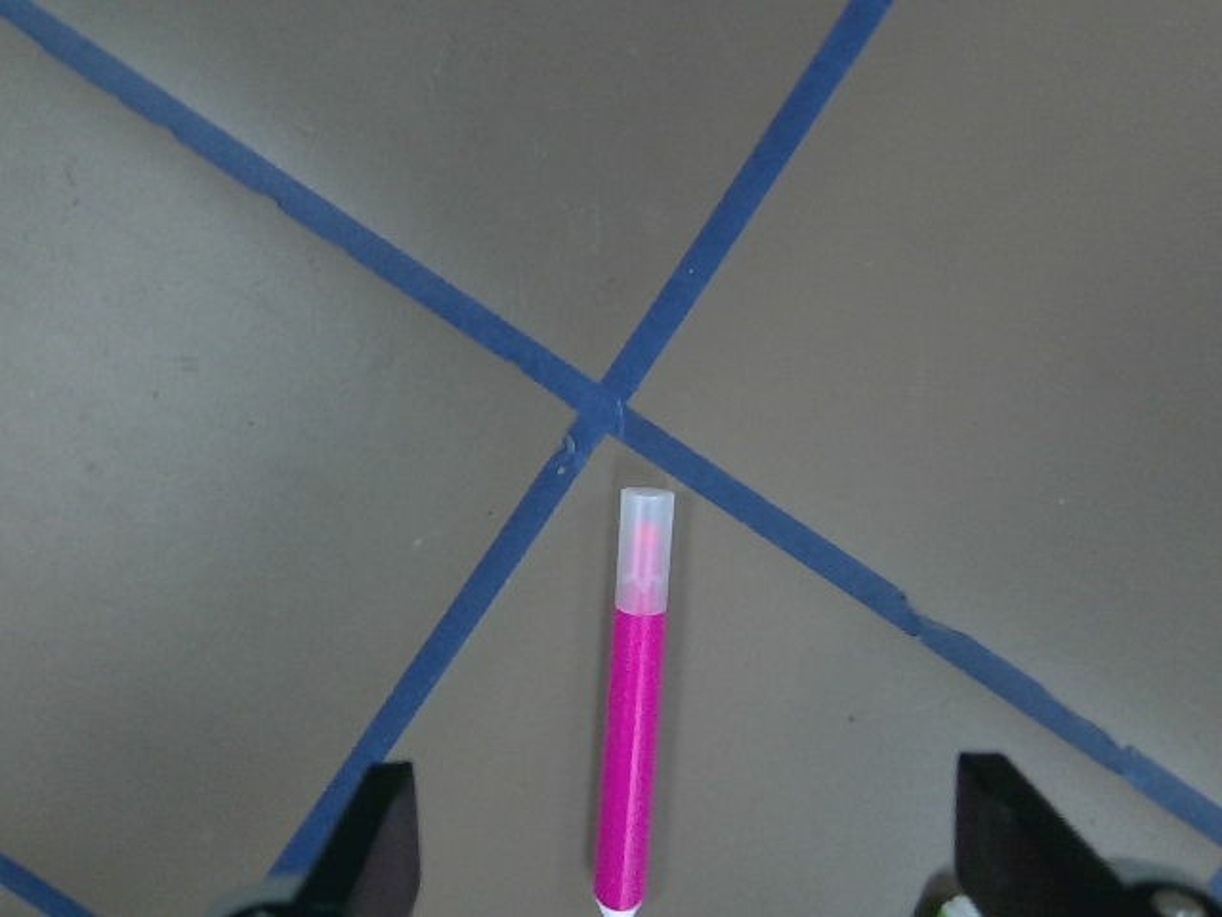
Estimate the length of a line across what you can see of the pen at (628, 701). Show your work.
Physical size ≈ 1.5 cm
Opposite edges: (607, 700), (660, 704)
Size in pixels = √((660 − 607)² + (704 − 700)²) = 53 px
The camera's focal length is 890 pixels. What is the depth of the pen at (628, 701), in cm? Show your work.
Distance = focal length × physical size ÷ size in pixels = 890 × 1.5 ÷ 53 = 25.2 cm
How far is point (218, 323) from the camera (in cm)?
25.4
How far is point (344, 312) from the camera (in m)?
0.251
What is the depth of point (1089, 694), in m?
0.251
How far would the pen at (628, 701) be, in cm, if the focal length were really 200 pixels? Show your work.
Distance = focal length × physical size ÷ size in pixels = 200 × 1.5 ÷ 53 = 5.7 cm
